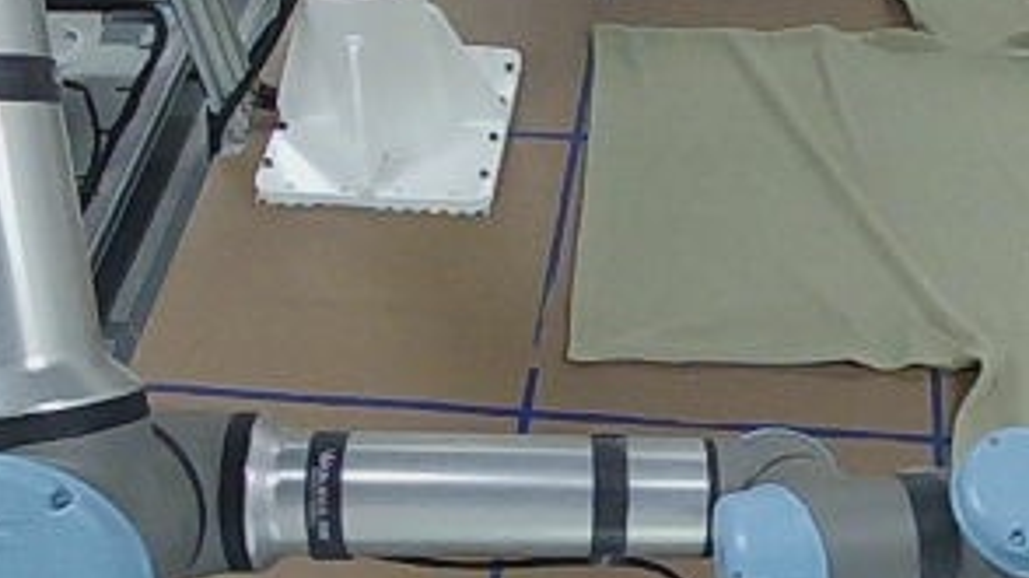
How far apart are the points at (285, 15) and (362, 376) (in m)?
0.40
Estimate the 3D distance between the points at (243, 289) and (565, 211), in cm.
34.7
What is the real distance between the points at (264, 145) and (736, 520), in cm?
101.9
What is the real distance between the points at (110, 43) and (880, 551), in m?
2.61
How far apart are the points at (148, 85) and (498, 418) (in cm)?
177.4
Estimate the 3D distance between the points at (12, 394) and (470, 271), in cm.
80.6
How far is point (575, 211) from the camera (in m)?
1.41
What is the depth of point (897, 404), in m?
1.26
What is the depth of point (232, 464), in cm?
72.3
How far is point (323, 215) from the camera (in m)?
1.40
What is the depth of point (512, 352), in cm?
129.8
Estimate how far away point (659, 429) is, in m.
1.24
